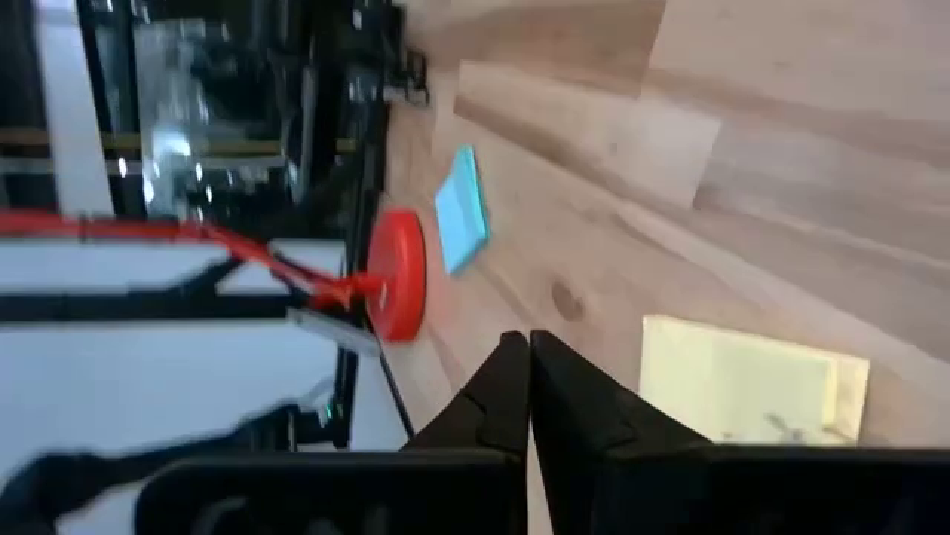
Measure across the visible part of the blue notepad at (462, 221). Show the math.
Real size: about 8.5 cm
Opposite edges: (453, 162), (469, 261)
Apparent size = sqrt((469 - 453)^2 + (261 - 162)^2) = 100 px
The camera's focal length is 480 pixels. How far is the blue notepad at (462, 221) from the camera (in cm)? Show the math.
Depth = focal length * real size / apparent size = 480 * 8.5 / 100 = 40.8 cm
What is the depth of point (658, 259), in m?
0.206
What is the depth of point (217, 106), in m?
2.946
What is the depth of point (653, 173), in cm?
20.9
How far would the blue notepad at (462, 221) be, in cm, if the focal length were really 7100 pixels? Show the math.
Depth = focal length * real size / apparent size = 7100 * 8.5 / 100 = 603.5 cm
